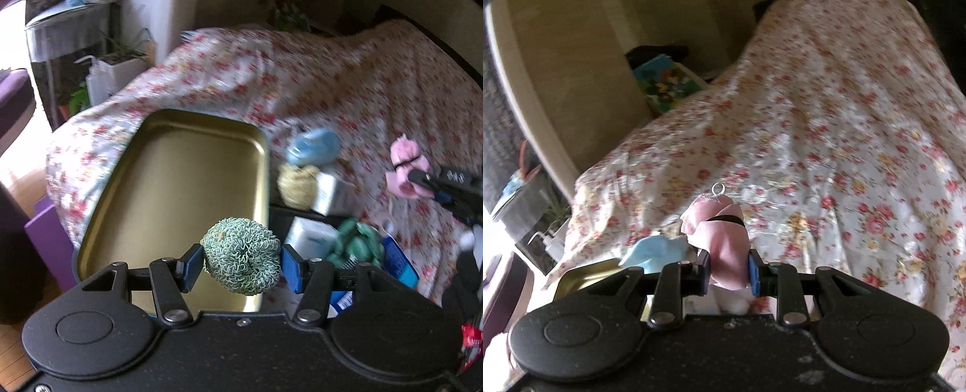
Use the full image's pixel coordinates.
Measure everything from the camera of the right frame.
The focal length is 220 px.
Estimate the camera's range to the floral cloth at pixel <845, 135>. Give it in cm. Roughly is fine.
38 cm.

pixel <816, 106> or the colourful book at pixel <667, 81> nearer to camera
Pixel <816, 106>.

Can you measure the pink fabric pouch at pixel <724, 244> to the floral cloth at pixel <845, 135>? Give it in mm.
369 mm.

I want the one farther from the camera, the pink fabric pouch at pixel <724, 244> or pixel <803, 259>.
Pixel <803, 259>.

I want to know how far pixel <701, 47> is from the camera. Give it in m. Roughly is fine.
0.95 m.

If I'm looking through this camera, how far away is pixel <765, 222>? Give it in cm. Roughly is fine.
31 cm.

